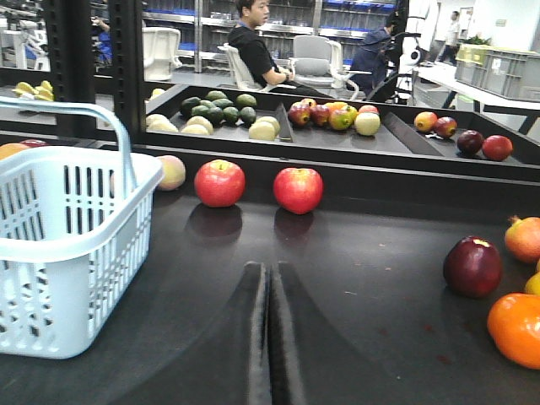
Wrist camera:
width (the red apple at (220, 179)) ... 3.9 in
distance the handle at (83, 109) to the basket at (76, 204) ... 9.4 in
the red apple at (220, 179) depth estimate ... 31.1 in
the handle/the basket at (76, 204) closer to camera ... The handle
